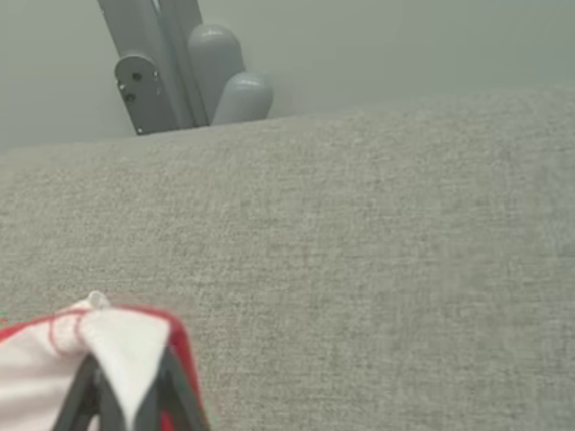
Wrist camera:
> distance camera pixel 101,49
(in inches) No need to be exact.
21 in.
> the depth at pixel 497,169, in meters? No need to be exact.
0.23 m.
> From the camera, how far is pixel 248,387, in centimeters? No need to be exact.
18 cm.
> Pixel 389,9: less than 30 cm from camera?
No.
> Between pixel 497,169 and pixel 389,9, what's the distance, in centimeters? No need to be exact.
29 cm.
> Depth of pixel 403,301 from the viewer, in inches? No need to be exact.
8 in.
